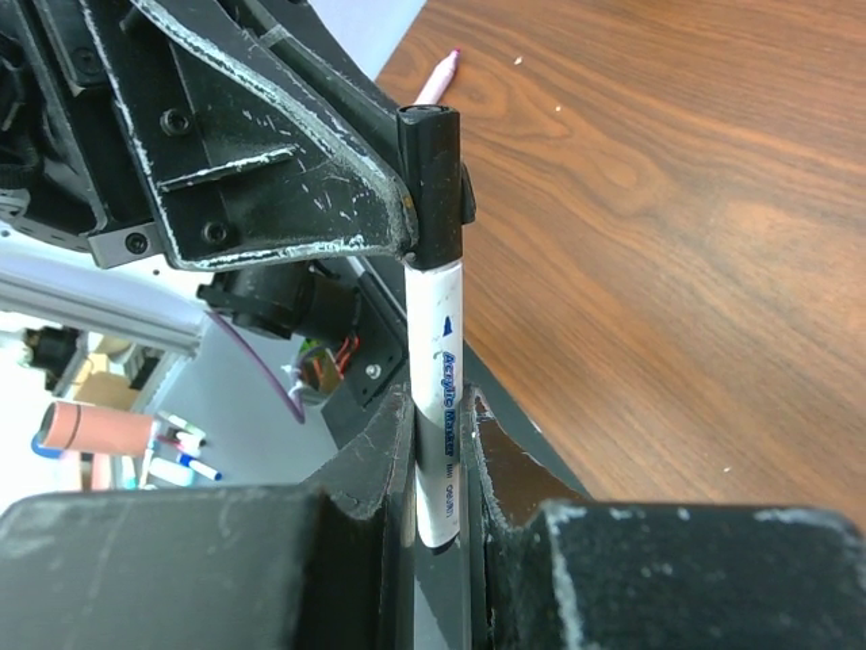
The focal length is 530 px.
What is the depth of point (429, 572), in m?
0.392
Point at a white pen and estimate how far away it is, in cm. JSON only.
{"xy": [439, 340], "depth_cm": 11.6}
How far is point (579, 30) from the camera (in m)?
0.453
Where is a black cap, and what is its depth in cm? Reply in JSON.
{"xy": [433, 169], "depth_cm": 10.2}
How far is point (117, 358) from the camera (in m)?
1.084
